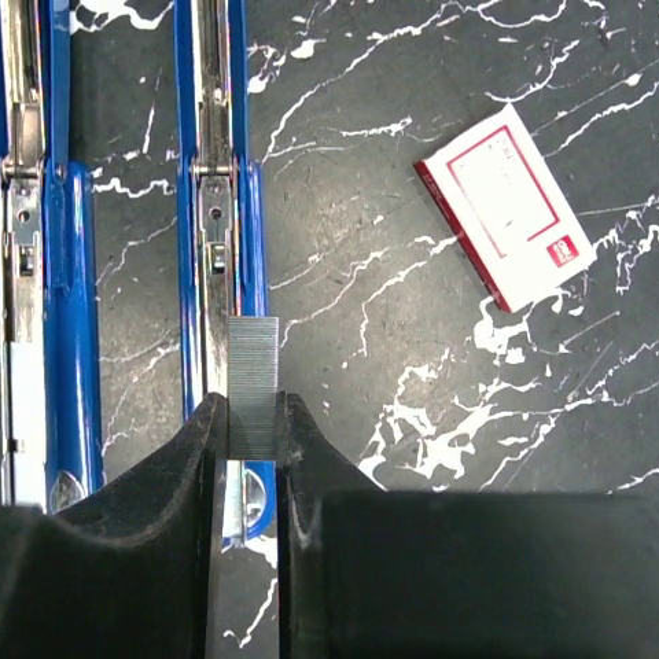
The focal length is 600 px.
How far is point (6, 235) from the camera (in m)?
0.205
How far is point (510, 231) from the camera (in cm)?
22.4
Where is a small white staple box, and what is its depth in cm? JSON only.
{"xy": [486, 175], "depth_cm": 22.0}
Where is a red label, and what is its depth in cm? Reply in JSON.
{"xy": [563, 253], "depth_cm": 22.6}
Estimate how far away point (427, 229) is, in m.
0.234
